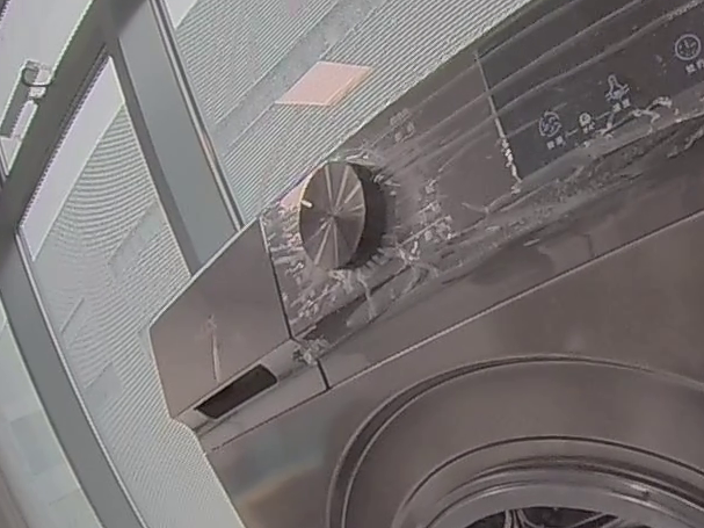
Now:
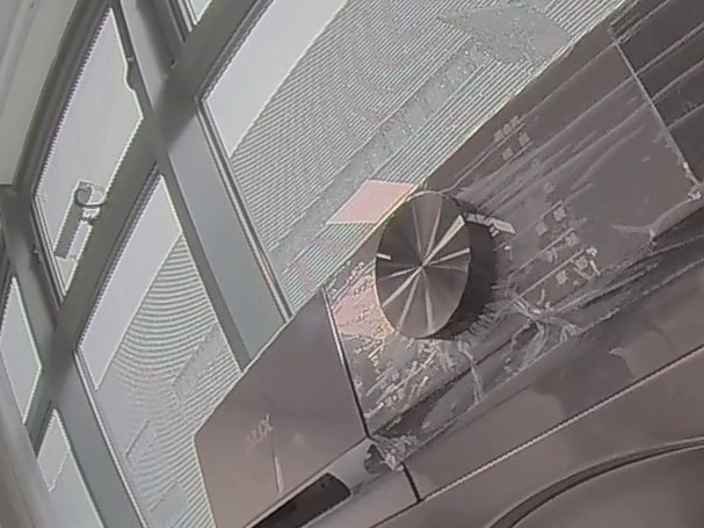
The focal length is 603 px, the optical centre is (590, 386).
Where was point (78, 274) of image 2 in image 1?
[22, 154]
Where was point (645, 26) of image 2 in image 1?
[499, 53]
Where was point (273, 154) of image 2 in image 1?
[222, 33]
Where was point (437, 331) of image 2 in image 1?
[342, 264]
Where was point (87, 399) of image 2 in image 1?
[27, 279]
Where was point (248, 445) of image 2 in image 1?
[196, 339]
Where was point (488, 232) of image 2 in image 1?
[383, 193]
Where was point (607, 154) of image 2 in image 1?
[464, 149]
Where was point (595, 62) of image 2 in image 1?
[463, 75]
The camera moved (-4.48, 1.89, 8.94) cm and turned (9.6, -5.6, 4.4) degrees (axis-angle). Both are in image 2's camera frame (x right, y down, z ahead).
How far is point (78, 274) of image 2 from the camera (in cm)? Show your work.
In image 1: (22, 154)
Lens distortion: too large to triangulate
Depth by eye ≈ 193.8 cm
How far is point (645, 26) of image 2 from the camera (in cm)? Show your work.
In image 1: (499, 53)
Lens distortion: too large to triangulate
Depth by eye ≈ 19.0 cm
